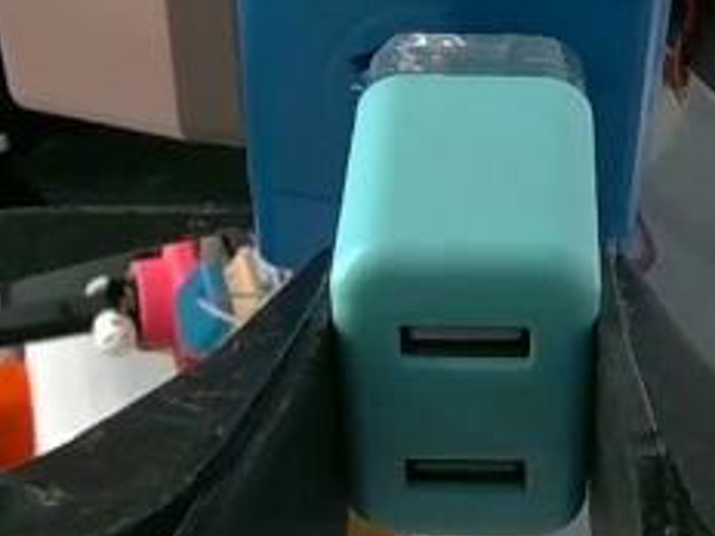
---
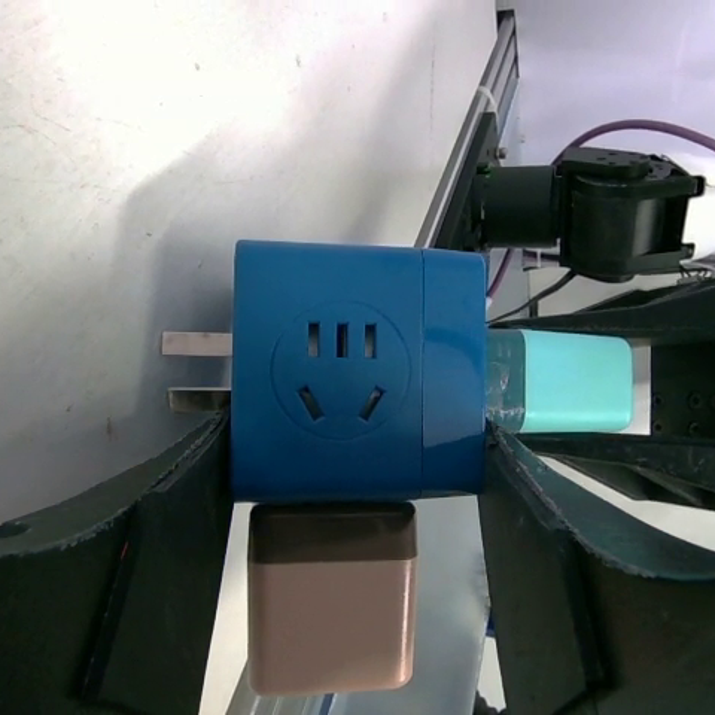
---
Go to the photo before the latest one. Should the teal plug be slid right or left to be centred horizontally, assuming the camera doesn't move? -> Left.
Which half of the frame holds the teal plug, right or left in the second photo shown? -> Right.
